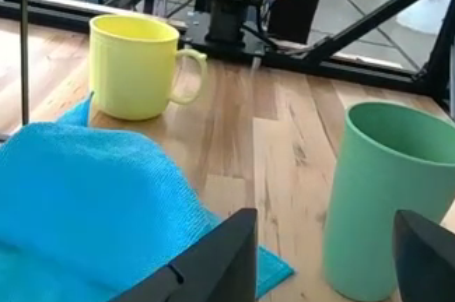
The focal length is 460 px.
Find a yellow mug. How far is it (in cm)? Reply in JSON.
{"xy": [135, 53], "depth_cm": 43.0}
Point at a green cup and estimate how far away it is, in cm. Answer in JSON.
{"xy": [402, 182], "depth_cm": 25.2}
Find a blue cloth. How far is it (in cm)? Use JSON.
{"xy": [74, 211], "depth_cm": 28.4}
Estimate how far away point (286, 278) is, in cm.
31.8
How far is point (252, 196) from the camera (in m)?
0.401
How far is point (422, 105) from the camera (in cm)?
73.6
